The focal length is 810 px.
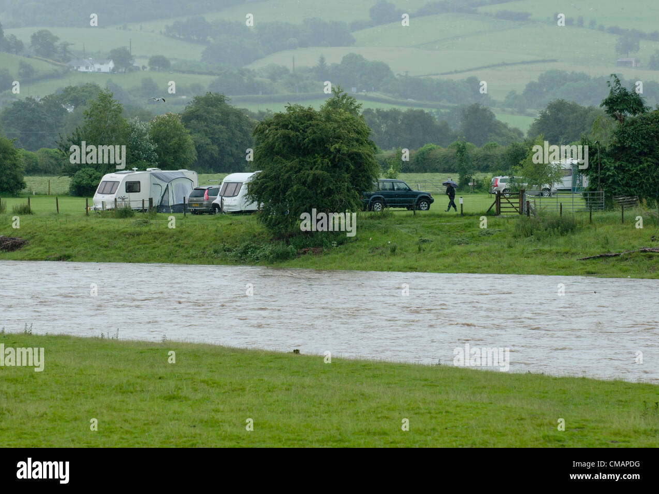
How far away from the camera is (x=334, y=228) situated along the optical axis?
37719mm

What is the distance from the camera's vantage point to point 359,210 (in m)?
39.2

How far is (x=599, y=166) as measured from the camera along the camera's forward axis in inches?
1619

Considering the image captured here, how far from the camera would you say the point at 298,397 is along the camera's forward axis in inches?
445

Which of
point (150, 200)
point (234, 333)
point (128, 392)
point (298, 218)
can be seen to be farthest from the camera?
point (150, 200)

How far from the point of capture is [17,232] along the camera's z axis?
137 feet

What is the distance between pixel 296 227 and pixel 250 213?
23.0ft

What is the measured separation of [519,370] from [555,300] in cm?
1097

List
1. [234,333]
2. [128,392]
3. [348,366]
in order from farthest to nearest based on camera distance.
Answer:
[234,333] > [348,366] > [128,392]

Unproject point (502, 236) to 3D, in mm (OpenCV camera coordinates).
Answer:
(7728, -451, 36325)

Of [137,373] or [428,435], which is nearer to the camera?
[428,435]

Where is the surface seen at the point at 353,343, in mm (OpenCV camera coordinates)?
(541, 2193, 18454)

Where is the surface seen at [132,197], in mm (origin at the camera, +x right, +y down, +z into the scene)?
(-11517, -2902, 47669)

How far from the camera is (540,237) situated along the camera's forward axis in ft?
117

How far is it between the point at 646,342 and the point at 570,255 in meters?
15.4

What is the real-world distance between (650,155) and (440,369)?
98.9ft

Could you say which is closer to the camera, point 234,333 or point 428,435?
point 428,435

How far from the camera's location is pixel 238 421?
32.2ft

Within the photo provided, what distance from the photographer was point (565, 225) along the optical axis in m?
36.0

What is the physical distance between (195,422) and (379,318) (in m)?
13.0

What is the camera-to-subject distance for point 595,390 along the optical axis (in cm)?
1247

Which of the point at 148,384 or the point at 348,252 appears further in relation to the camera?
the point at 348,252
